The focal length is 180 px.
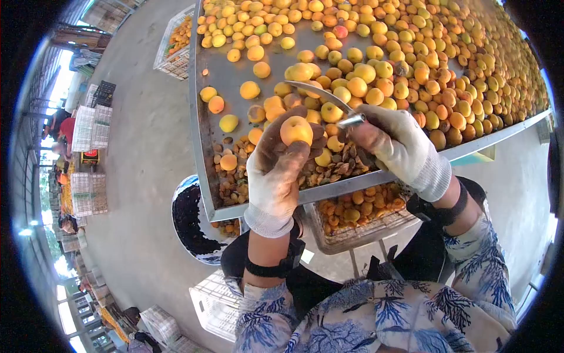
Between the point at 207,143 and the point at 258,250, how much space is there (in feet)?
0.970

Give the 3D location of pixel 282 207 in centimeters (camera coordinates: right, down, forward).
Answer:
(-0.7, 3.9, 20.6)

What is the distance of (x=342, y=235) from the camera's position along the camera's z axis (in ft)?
1.890

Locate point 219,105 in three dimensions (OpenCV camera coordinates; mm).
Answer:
(-177, -176, 417)

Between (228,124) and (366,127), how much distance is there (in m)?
0.327

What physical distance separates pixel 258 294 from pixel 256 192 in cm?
17.8

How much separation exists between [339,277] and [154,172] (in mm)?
1330

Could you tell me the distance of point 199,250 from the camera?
57.2 centimetres

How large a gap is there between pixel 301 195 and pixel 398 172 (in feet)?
0.664

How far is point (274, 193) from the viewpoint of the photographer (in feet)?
0.631

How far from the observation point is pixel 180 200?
568 mm

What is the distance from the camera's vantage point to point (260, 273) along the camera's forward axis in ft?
0.791

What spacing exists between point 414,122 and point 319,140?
0.125 meters

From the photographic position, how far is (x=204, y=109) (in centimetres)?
42.5

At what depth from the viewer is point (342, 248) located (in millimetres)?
491

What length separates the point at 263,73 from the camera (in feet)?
1.257

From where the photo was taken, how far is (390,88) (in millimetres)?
291

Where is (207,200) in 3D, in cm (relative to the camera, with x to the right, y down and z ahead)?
(-18.4, 6.1, 38.3)
